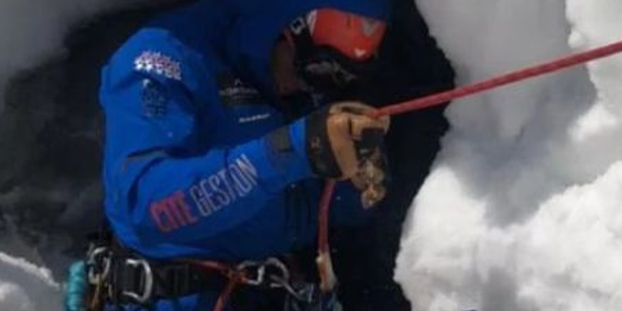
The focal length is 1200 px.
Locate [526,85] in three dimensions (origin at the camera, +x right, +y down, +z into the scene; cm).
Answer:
(41, -13, 229)

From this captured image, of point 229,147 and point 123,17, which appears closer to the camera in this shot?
point 229,147

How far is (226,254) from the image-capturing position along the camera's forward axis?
2457mm

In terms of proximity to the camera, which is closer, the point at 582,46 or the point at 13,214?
the point at 582,46

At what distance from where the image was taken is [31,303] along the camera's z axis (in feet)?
8.03

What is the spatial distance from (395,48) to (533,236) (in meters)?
0.82

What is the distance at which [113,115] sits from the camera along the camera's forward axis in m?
2.39

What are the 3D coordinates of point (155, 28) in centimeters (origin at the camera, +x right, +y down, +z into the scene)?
(-32, -26, 248)

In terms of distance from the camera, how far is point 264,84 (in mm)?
2572

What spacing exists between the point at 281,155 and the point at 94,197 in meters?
1.08

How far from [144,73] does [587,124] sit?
860 millimetres

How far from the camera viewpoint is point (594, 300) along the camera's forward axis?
2.09 metres

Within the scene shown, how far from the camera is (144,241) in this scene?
2379mm

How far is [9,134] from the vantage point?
3167 mm

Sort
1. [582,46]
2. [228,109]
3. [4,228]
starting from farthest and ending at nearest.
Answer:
1. [4,228]
2. [228,109]
3. [582,46]

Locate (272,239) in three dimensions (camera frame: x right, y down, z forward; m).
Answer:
(-0.08, 0.17, 2.50)

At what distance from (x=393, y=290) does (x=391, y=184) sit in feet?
0.81

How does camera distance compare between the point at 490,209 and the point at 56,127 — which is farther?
the point at 56,127

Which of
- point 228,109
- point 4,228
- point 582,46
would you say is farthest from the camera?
point 4,228

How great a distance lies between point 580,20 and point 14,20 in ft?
4.98

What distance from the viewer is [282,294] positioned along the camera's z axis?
2.47 metres

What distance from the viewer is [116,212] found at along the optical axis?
7.84ft

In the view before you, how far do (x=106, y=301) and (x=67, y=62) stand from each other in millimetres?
987
